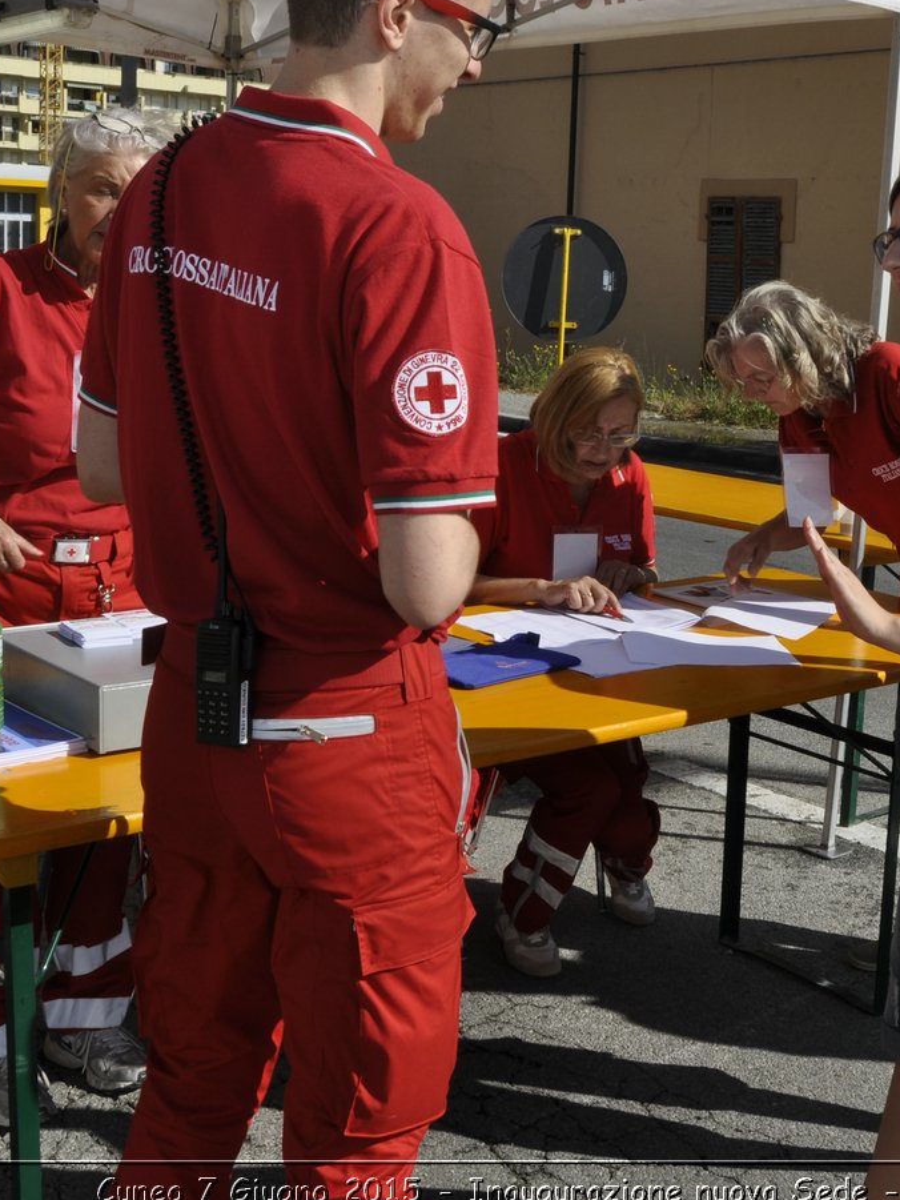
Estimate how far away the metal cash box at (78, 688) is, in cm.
252.1
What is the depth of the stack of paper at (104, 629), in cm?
262.1
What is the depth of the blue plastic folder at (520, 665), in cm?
319.9
